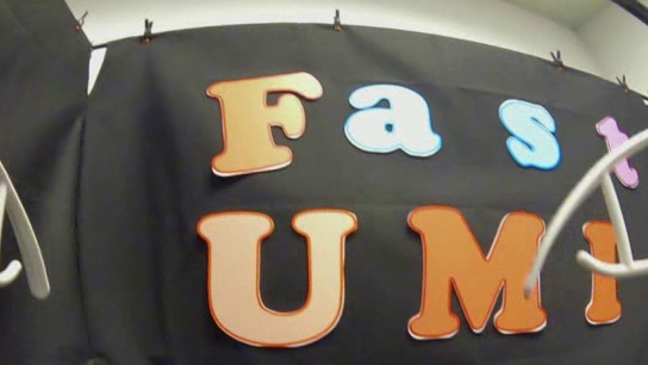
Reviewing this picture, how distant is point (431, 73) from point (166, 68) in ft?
1.952

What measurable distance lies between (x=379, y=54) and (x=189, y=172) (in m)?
0.519

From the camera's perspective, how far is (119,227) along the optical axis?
0.660m

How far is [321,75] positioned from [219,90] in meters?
0.212

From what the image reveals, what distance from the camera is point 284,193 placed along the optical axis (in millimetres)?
689

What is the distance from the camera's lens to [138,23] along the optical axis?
0.909 m

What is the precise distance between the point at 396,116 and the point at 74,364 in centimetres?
81.5

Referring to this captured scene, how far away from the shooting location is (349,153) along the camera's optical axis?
2.351 ft

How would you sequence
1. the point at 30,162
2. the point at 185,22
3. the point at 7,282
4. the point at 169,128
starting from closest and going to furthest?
the point at 7,282
the point at 30,162
the point at 169,128
the point at 185,22

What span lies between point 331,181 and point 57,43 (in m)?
0.727

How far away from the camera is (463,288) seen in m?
0.629

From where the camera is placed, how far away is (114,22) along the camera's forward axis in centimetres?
92.1

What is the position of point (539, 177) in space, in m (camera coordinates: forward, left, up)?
(0.725, -0.451, 0.043)

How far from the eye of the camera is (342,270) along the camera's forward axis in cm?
63.7

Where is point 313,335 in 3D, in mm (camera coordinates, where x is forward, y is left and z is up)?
(600, 15, -295)

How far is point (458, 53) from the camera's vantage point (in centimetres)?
88.3

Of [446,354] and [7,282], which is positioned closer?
[7,282]

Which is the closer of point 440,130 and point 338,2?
point 440,130

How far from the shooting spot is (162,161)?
72.6 centimetres

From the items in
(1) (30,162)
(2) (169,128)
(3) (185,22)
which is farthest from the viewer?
(3) (185,22)

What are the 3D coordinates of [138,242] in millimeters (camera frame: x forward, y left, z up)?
(661, 354, -114)

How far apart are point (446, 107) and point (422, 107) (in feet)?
0.195
